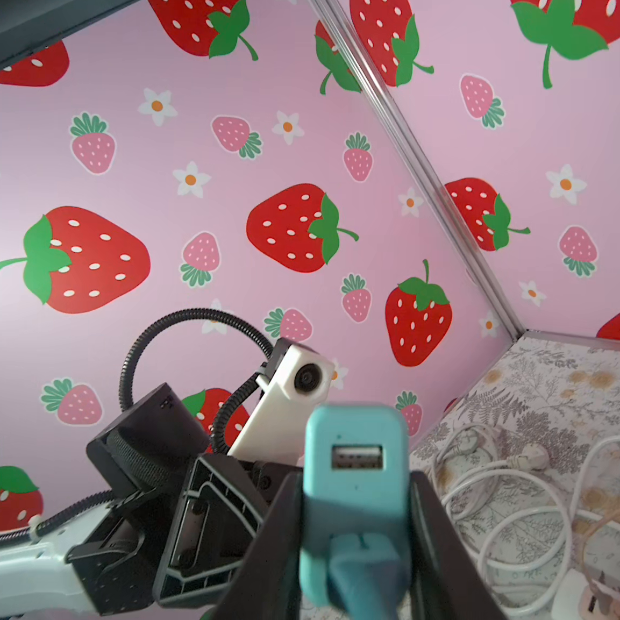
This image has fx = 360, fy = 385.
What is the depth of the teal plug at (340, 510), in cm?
8.2
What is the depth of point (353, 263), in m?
0.775
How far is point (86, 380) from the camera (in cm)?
62.5
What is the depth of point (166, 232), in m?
0.665
